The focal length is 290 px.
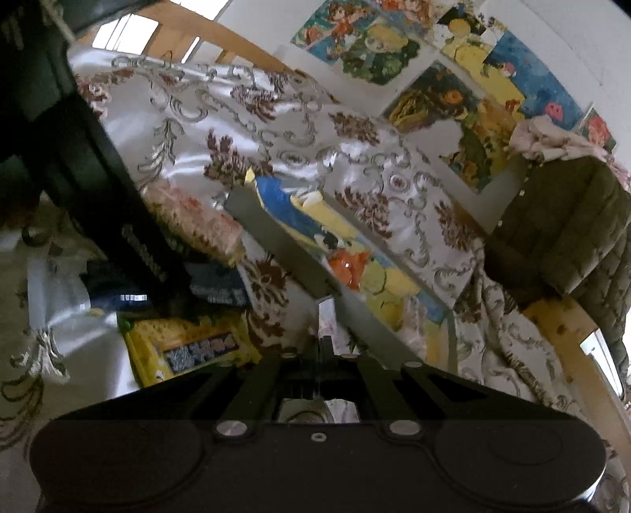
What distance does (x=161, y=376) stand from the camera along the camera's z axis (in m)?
0.143

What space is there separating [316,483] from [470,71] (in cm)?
138.4

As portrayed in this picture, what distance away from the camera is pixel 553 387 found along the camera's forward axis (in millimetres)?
399

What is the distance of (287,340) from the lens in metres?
0.266

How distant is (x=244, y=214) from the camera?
33.3 centimetres

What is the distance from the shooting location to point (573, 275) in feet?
1.841

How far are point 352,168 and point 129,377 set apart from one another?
0.645 metres

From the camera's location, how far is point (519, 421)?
0.049m

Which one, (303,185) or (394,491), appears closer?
(394,491)

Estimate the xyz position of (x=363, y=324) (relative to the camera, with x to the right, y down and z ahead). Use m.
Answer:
(0.048, 0.056, 0.311)

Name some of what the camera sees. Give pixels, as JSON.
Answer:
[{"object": "thin pale wrapper", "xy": [325, 315]}]

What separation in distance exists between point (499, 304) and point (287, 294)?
56.1 centimetres

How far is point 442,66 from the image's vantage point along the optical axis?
0.930m

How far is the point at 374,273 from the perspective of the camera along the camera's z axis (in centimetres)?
48.4

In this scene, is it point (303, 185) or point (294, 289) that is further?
point (303, 185)

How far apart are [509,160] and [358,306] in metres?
1.159

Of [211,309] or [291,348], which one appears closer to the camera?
[211,309]

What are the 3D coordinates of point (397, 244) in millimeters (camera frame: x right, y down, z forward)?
(177, -64, 654)
